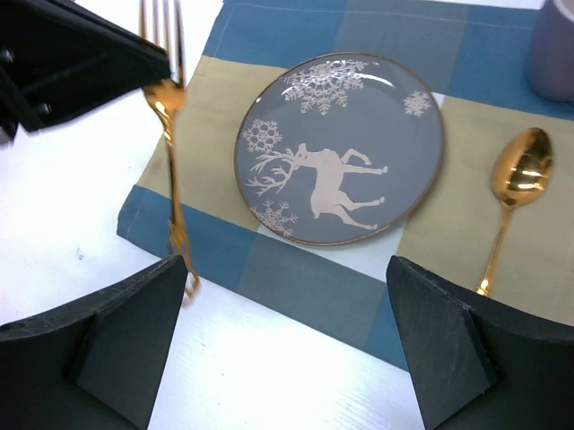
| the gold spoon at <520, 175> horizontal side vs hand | right |
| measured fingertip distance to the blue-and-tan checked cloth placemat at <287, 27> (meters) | 0.384 |
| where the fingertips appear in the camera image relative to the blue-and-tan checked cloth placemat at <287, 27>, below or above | below |
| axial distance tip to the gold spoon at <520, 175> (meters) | 0.135 |
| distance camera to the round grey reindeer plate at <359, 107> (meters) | 0.369 |
